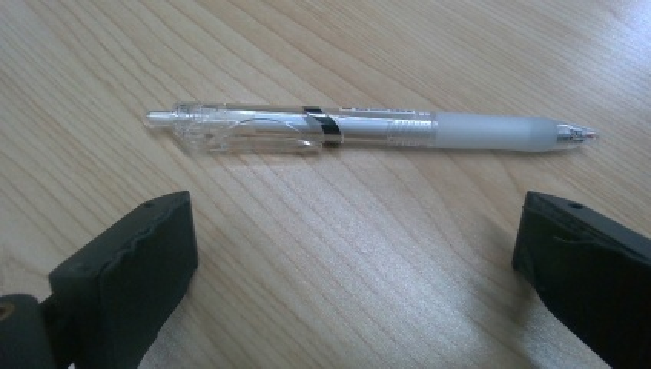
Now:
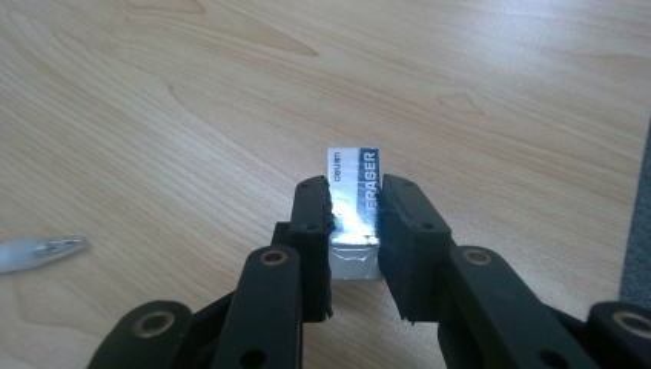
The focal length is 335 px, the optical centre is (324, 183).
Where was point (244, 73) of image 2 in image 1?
out of view
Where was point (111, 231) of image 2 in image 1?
[600, 138]
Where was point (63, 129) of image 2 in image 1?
[501, 28]
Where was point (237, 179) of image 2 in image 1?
out of view
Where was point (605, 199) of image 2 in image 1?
out of view
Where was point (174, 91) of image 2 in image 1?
[619, 16]
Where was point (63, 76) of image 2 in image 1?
out of view
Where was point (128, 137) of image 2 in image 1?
[581, 50]
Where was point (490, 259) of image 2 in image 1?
on the gripper
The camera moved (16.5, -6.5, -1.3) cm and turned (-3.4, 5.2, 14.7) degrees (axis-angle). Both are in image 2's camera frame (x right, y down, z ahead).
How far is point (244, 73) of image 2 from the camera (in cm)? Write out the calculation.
Same point in image 1: out of view, so can't triangulate
Depth by eye ≈ 16.6 cm
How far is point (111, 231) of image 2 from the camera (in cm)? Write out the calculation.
Same point in image 1: (600, 138)
Lens distortion: small
Without the rotation = (600, 138) rotated by (3.4, -5.2, -14.7) degrees = (535, 60)
Disparity in x = 535 − 111 = 424 px
Pixels from centre = 535 − 324 = 211 px
Depth = (focal length × move right − pixels from centre × move ahead) ÷ disparity = (335 × 16.5 − 211 × (-1.3)) ÷ 424 = (5527.5 − (-274.3)) ÷ 424 = 5801.8 ÷ 424 = 13.7 cm
